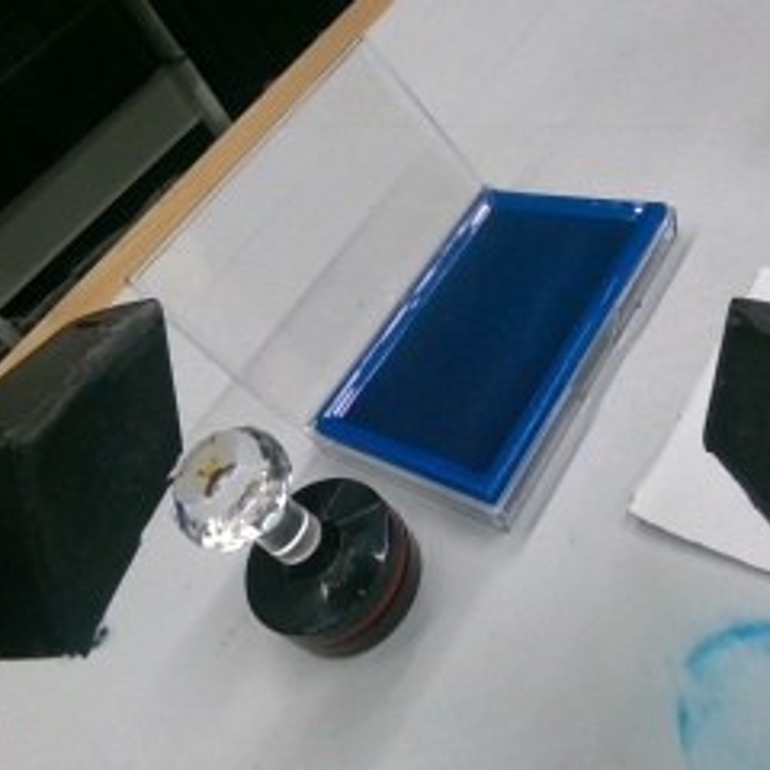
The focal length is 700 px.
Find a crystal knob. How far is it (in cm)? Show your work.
Position in the image: (235, 505)
Endpoints: (208, 436), (257, 544)
Size in pixels = √((257 − 208)² + (544 − 436)²) = 119 px
Physical size ≈ 3.2 cm
Depth = focal length × physical size ÷ size in pixels = 700 × 3.2 ÷ 119 = 18.8 cm
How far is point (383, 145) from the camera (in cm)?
29.6
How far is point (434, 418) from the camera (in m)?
0.24
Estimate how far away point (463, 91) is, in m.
0.41
